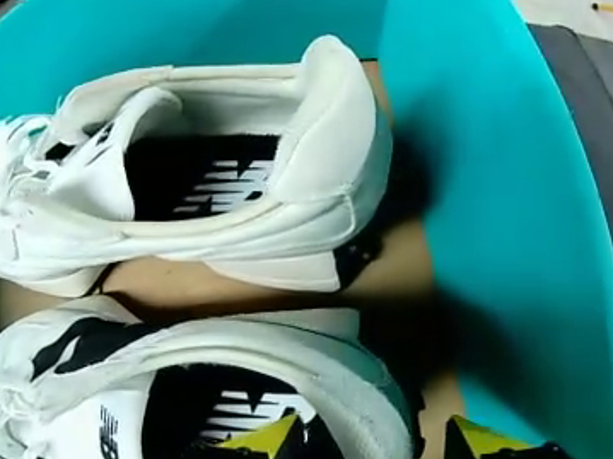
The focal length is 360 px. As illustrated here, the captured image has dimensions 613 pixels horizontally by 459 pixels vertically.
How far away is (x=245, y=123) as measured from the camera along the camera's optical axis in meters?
0.17

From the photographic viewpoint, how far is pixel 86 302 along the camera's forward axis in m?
0.19

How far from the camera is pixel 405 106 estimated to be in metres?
0.19

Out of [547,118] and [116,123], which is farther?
[116,123]

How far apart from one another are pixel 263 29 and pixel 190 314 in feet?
0.55

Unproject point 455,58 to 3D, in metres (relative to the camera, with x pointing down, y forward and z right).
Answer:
(-0.067, 0.117, 0.052)

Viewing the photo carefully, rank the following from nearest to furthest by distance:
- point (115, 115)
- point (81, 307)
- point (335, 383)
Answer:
1. point (335, 383)
2. point (115, 115)
3. point (81, 307)

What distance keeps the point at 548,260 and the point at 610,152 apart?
0.736 feet

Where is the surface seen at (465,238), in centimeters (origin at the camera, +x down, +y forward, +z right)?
(0.2, 14.2, 6.7)

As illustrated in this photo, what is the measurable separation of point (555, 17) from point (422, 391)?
359 mm

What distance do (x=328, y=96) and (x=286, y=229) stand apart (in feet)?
0.15

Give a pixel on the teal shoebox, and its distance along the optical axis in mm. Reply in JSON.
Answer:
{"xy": [490, 209], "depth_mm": 115}

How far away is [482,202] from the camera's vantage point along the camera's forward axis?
0.395ft

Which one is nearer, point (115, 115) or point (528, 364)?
point (528, 364)

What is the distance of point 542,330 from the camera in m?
0.09

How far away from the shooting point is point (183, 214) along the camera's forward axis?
16.7 centimetres

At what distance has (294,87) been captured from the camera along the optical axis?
0.419 ft

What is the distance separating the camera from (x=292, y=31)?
0.19 meters
